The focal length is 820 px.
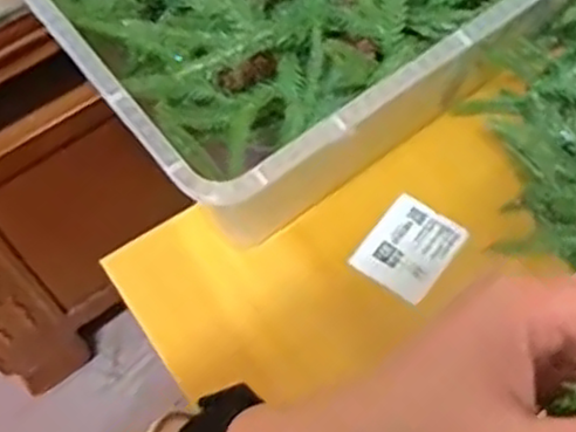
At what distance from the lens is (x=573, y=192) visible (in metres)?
0.433

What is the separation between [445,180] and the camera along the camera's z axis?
1.654 feet

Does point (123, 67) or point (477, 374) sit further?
point (123, 67)

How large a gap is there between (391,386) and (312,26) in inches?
9.03

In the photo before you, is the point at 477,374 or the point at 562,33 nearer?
the point at 477,374

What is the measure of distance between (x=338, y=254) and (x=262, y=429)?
0.226 m

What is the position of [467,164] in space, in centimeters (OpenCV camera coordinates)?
(11.5, -3.3, 51.0)

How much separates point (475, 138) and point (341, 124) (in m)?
0.185

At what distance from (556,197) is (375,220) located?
110 mm

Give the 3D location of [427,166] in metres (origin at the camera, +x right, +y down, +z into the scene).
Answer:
(0.089, -0.031, 0.509)

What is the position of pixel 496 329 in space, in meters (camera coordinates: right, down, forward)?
(0.062, 0.033, 0.234)

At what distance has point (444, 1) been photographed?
45.2 cm

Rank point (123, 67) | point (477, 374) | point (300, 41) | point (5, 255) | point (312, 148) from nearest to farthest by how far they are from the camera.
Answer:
1. point (477, 374)
2. point (312, 148)
3. point (300, 41)
4. point (123, 67)
5. point (5, 255)

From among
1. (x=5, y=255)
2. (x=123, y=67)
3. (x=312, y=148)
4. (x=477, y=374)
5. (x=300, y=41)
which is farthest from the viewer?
(x=5, y=255)

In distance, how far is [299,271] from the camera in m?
0.481

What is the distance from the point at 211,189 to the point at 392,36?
13.8 cm

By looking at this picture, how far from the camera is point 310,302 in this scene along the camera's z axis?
469 millimetres

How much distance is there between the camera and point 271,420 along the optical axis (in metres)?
0.268

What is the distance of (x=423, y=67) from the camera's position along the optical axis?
0.372 m

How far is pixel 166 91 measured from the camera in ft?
1.539

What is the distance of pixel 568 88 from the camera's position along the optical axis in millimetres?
444

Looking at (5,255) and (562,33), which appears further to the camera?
(5,255)

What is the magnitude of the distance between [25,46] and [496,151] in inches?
13.50
